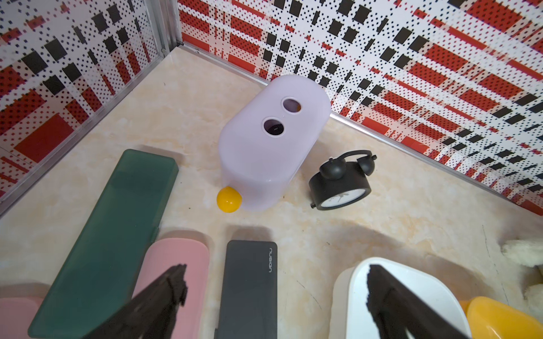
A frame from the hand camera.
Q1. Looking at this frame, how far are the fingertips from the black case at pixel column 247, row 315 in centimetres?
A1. 17.1 cm

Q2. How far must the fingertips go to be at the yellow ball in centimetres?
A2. 14.7 cm

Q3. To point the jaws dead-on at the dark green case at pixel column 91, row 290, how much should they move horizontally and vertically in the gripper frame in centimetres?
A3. Left 19.2 cm, then down 10.9 cm

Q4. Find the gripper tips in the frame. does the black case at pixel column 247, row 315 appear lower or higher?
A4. Lower

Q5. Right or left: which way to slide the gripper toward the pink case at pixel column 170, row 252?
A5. Left

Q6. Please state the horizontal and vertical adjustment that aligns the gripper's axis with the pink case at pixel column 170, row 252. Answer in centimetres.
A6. Left 13.1 cm, then down 11.0 cm

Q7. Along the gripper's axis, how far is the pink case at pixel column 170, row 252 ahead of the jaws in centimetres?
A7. 10.7 cm

